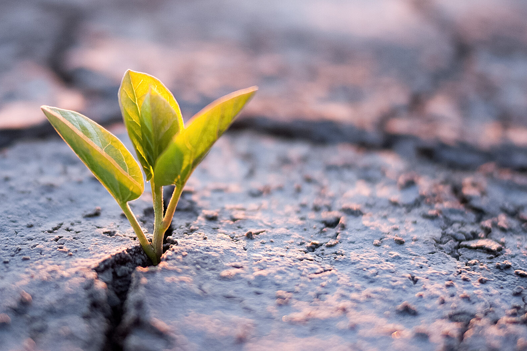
Distance between the plant stem at (157, 220) and the green leaf at (149, 116) please
=> Around 2.8cm.
width of the green sprout?
=> It measures about 4.6cm.
Edge to edge, how wide is the green leaf at (149, 116)?
=> Something like 1.4cm.
What length does the green leaf at (149, 116) have?
=> Around 2.7cm, longest side.
Give me a length estimate for the plant stem at (157, 220).
=> Maybe 2.2cm.
